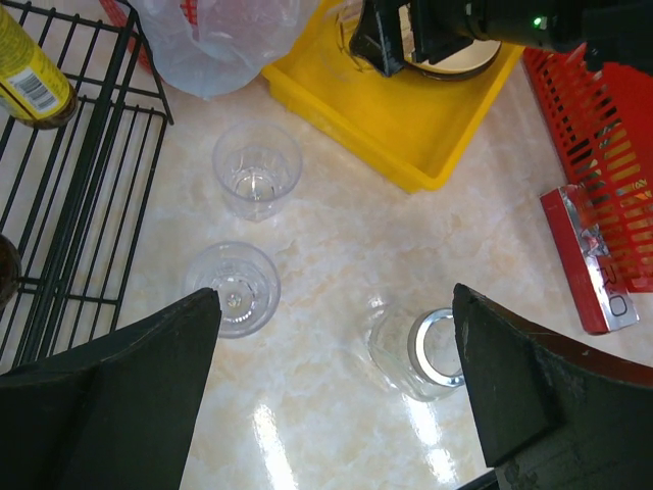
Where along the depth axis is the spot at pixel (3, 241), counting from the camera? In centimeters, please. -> 24.4 cm
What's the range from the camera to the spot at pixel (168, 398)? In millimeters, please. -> 105 mm
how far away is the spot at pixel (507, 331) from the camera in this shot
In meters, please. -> 0.100 m
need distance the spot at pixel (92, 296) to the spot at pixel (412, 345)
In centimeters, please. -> 31.2 cm
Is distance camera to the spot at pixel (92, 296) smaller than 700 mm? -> yep
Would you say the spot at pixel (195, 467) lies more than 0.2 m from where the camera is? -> yep
